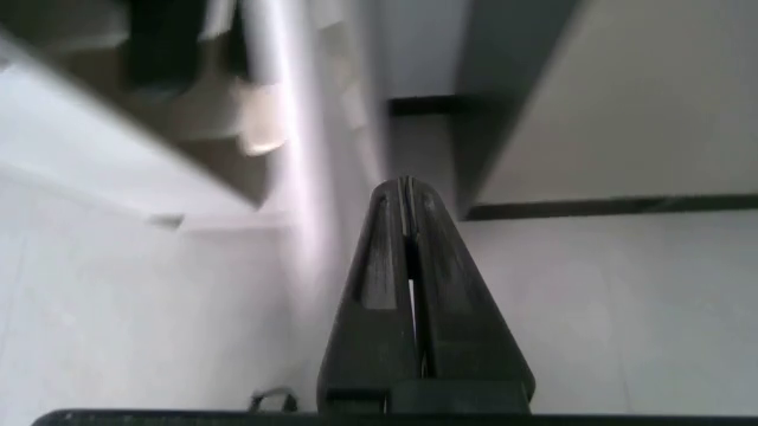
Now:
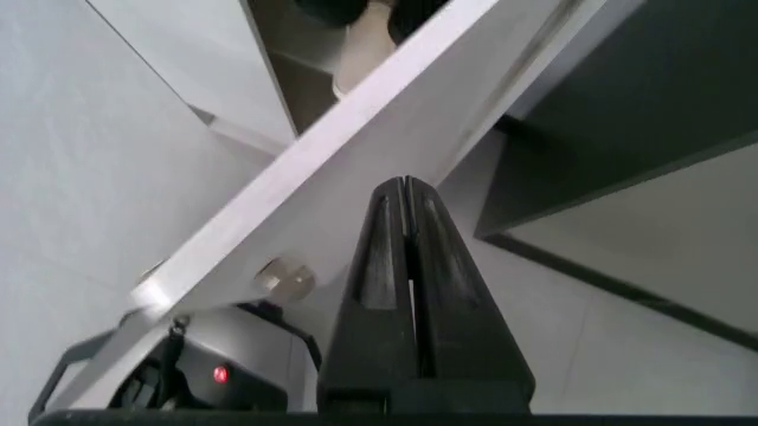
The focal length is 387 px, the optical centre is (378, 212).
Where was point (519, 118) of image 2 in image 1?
[450, 94]
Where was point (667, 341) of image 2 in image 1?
[695, 237]
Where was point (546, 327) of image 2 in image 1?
[569, 275]
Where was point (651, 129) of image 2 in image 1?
[520, 46]
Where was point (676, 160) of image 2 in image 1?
[541, 61]
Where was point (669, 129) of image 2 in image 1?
[529, 38]
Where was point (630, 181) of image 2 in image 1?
[525, 100]
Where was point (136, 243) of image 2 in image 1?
[157, 360]
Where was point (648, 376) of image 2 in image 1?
[694, 280]
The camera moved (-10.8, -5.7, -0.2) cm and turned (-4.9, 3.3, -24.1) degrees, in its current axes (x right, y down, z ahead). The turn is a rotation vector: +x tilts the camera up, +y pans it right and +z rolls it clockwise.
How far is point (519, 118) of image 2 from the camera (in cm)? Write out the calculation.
Same point in image 1: (450, 94)
Lens distortion: small
Corrected for the turn = (450, 94) rotated by (4.9, -3.3, 24.1) degrees = (479, 96)
Disparity in x = 479 - 519 = -40 px
Pixels from centre = 479 - 378 = 101 px
Depth = (focal length × move right - pixels from centre × move ahead) / disparity = (387 × (-10.8) - 101 × (-0.2)) / (-40) = (-4179.6 - (-20.2)) / (-40) = -4159.4 / (-40) = 104.0 cm
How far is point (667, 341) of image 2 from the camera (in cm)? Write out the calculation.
Same point in image 1: (695, 237)
Lens distortion: small
Corrected for the turn = (695, 237) rotated by (4.9, -3.3, 24.1) degrees = (627, 320)
Disparity in x = 627 - 667 = -40 px
Pixels from centre = 627 - 378 = 249 px
Depth = (focal length × move right - pixels from centre × move ahead) / disparity = (387 × (-10.8) - 249 × (-0.2)) / (-40) = (-4179.6 - (-49.8)) / (-40) = -4129.8 / (-40) = 103.2 cm
